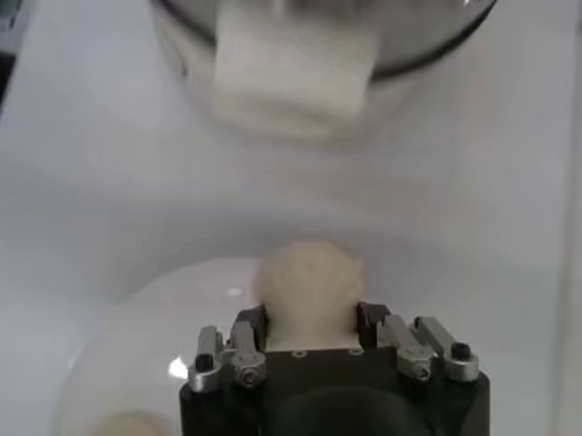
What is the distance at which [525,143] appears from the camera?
0.442 metres

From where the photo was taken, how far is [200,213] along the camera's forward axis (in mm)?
377

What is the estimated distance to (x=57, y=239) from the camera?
0.354 meters

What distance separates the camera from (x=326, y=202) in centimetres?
39.8

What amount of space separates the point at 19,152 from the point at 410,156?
38.4 cm

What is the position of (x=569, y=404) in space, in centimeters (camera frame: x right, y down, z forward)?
(29.0, 19.4, 39.6)

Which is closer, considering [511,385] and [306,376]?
[306,376]

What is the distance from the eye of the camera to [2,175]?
355 mm

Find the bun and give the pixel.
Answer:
[308, 284]

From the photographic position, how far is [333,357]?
158mm

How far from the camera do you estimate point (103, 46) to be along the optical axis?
385 mm

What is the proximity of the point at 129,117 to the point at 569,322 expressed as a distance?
50.4cm

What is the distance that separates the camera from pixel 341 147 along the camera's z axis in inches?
16.14

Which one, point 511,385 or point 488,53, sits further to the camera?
point 488,53

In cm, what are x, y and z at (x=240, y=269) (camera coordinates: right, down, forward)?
(-4.7, 4.8, 36.3)

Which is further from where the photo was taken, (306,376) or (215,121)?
(215,121)

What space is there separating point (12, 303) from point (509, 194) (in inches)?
19.89

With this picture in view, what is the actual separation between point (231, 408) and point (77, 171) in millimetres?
312
